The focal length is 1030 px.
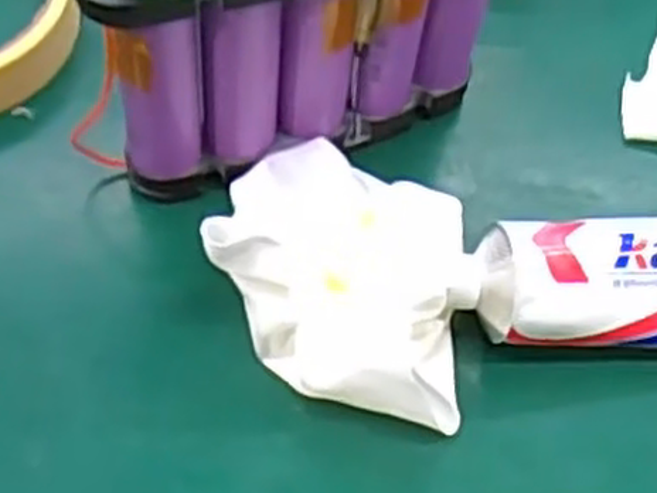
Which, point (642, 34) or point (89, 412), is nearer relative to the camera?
point (89, 412)

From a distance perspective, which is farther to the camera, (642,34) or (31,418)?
(642,34)

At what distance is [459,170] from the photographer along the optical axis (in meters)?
0.314

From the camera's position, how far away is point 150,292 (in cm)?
28.7

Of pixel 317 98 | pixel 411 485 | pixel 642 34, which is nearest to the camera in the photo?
pixel 411 485

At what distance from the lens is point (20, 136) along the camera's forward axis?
30.9 centimetres

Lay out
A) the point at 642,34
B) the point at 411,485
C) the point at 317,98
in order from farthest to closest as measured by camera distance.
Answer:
the point at 642,34
the point at 317,98
the point at 411,485

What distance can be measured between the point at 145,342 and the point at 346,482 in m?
0.068

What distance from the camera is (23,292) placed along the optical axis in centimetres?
28.4

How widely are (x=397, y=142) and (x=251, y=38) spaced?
73mm

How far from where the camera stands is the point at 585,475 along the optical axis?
0.264 m

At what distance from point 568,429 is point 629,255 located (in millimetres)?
48

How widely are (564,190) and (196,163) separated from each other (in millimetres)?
110

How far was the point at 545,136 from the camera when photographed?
0.323 m

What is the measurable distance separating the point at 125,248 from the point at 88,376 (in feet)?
0.131

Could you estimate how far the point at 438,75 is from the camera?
30.8 centimetres

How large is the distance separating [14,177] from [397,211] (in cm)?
11.6

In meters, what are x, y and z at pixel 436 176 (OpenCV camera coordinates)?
(0.033, -0.021, 0.313)

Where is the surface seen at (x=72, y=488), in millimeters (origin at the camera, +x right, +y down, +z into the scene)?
(-64, 60, 255)

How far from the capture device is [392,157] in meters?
0.314

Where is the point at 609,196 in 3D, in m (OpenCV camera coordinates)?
(0.084, -0.015, 0.309)

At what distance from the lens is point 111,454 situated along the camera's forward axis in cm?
26.2

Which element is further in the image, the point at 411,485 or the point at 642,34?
the point at 642,34
